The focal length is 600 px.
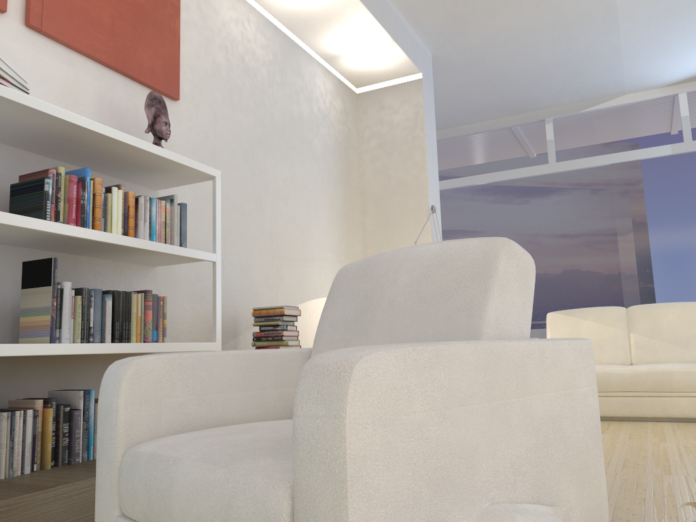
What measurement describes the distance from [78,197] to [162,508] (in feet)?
5.54

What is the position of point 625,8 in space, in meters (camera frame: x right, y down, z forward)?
(2.55, -2.32, 5.53)

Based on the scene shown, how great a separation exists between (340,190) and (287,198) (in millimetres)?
970

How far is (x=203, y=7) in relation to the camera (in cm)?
404

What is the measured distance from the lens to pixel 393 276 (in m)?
1.68

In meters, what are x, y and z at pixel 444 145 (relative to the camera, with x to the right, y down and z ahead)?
(1.41, -1.70, 8.85)

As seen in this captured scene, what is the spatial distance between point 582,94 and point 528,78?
94 cm

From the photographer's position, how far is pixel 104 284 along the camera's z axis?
10.1ft

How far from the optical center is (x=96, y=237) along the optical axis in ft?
8.17

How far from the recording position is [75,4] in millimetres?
3030

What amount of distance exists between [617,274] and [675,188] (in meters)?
6.82

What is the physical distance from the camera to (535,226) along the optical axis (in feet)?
43.3

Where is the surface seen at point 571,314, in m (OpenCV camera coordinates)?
(1.91, 0.46, 5.14)

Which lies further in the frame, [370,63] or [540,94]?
[540,94]

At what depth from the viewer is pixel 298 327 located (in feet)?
15.5

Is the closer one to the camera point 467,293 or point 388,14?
point 467,293

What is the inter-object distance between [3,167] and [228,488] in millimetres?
2207

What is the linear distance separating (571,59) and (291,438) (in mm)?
6350

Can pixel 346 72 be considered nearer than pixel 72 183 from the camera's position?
No

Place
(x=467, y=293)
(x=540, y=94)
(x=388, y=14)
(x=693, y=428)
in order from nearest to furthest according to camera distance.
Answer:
(x=467, y=293), (x=693, y=428), (x=388, y=14), (x=540, y=94)

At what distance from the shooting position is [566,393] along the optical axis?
132 cm

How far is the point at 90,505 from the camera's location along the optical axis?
6.73 ft

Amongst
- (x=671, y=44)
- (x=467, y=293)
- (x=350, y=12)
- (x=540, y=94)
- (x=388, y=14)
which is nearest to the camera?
(x=467, y=293)
